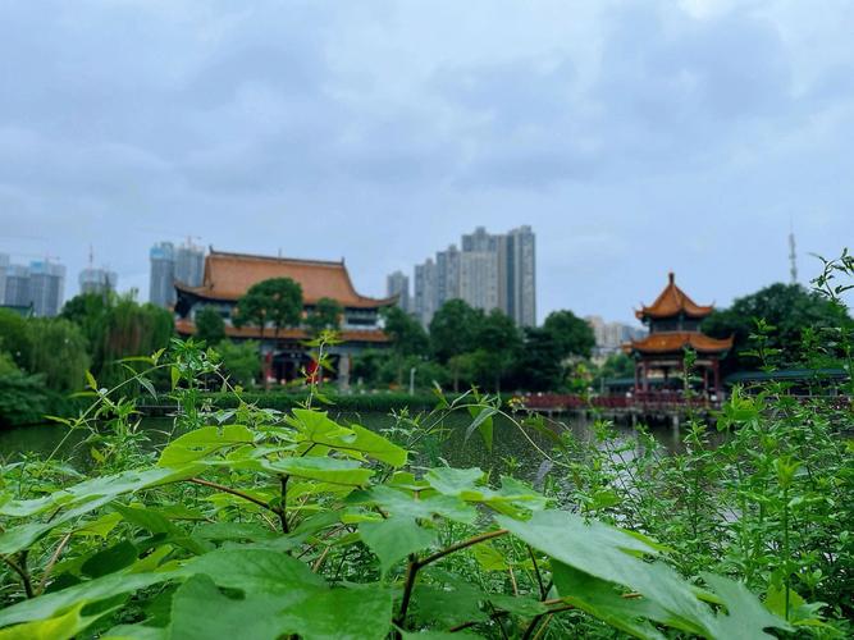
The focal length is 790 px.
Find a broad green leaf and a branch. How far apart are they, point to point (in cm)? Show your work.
Broad green leaf: at (613, 562), depth ≈ 54.0 cm
Branch: at (434, 558), depth ≈ 54.3 cm
Gap in the image plane ≈ 12.3 cm
Depth gap = 54.3 − 54.0 = 0.3 cm
Straight-line distance = √(gap in the image plane² + depth gap²) = √(12.3² + 0.3²) = 12.3 cm
